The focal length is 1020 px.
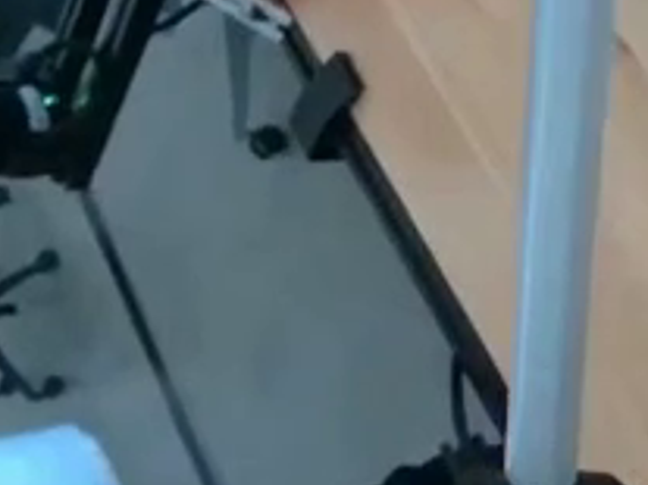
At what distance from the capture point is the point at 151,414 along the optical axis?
2.624m

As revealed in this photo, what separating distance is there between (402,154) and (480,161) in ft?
0.183

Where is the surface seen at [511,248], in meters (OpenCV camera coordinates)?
(0.086, 0.003, 0.456)

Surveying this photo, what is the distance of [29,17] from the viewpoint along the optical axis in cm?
146.9

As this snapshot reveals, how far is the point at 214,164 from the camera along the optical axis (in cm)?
221.9

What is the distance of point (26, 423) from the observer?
321.5cm

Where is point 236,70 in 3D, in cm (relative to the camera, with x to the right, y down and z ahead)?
(-15.8, -32.3, 201.3)

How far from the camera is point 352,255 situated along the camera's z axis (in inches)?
73.79

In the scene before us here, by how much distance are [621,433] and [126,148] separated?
2231 millimetres

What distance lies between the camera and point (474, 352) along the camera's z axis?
48.4cm

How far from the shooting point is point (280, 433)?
2.147 metres

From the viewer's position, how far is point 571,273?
9.4cm

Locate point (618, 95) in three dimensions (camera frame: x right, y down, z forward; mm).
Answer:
(118, -59, 401)

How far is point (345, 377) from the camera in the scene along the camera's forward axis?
194.2cm

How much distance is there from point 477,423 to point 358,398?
144.6cm
